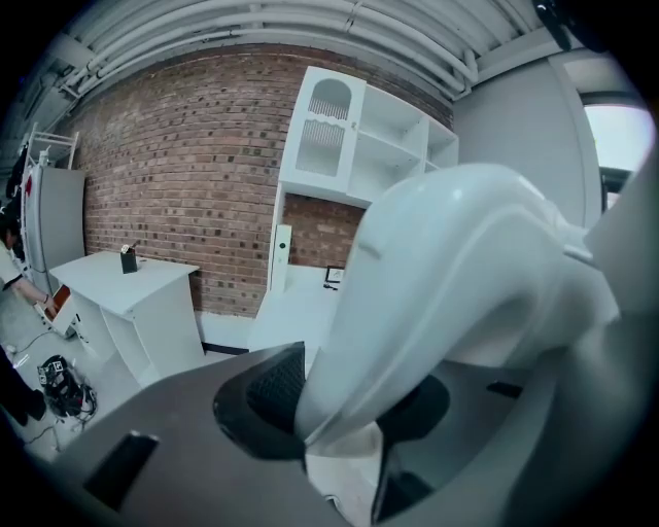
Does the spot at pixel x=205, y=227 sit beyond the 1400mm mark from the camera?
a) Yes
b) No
b) No
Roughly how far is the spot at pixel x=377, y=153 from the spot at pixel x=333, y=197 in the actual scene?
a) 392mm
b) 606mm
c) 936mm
a) 392mm
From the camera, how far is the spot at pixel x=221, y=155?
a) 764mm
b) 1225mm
a) 764mm
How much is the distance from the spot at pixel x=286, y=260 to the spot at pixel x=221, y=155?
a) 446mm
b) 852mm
b) 852mm
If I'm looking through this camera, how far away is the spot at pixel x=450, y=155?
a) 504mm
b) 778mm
b) 778mm
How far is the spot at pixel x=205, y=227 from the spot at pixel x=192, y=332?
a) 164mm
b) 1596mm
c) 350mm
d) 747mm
d) 747mm
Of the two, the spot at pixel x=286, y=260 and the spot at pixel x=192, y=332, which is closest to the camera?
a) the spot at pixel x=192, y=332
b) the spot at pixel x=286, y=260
b) the spot at pixel x=286, y=260
